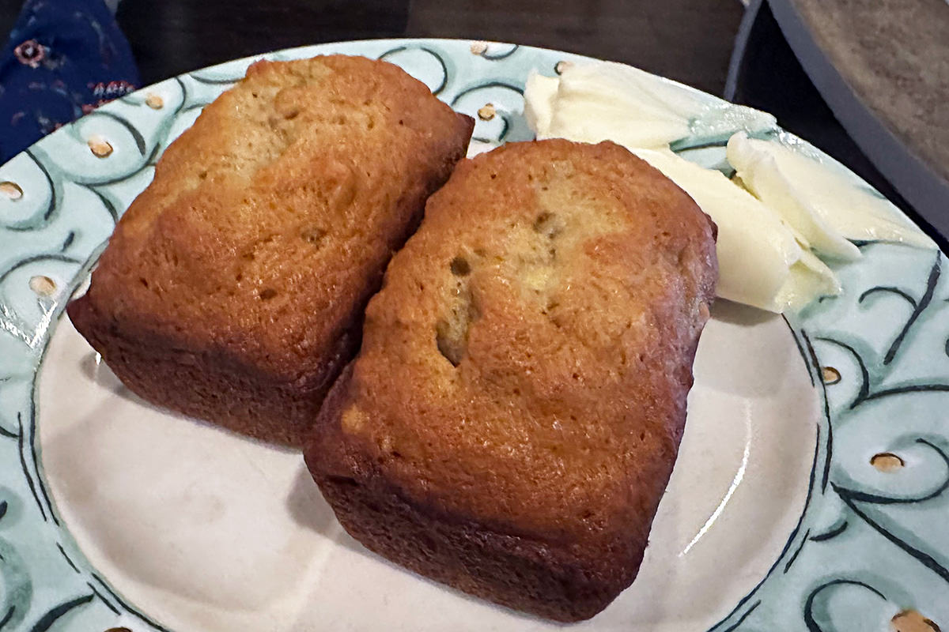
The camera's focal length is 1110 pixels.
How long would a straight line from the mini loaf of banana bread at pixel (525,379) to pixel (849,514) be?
approx 0.082 metres
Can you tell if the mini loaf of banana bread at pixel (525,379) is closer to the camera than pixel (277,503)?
yes
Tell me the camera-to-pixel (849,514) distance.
0.236 metres.
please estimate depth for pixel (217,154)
About 0.234 metres.
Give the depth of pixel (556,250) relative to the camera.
0.223 metres.
